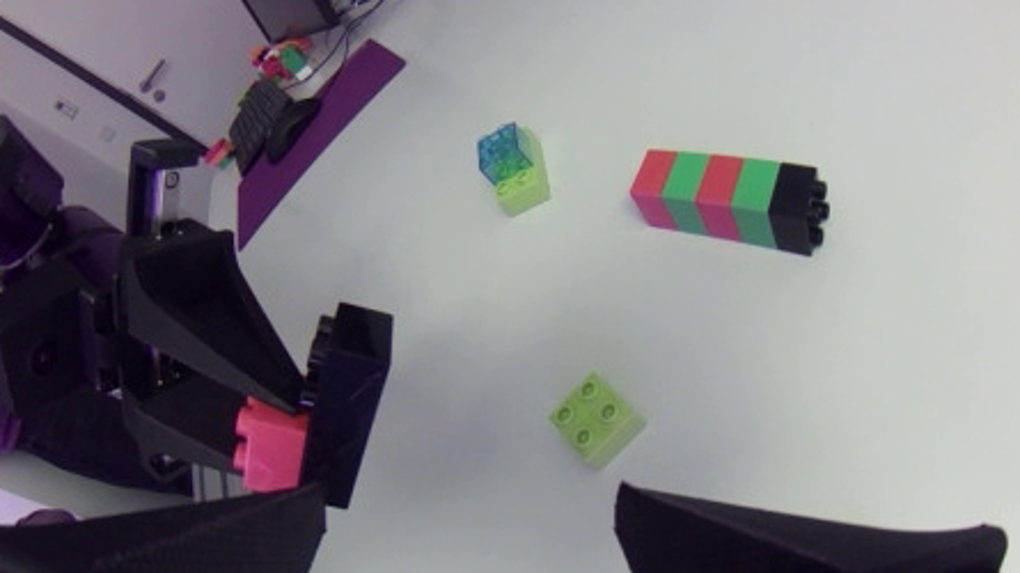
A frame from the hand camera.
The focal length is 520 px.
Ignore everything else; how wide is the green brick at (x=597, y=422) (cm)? 3.6
